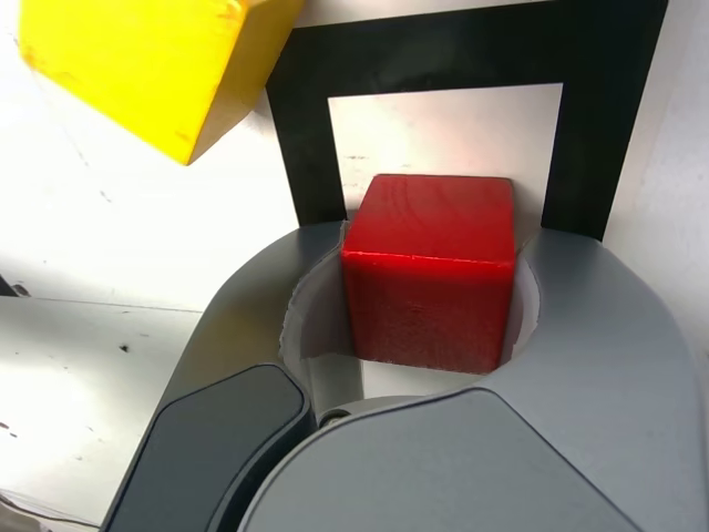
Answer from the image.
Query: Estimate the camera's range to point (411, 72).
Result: ~4.4 inches.
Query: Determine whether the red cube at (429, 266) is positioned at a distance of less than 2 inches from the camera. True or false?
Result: False.
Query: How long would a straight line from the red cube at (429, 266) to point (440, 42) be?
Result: ~2.2 inches.
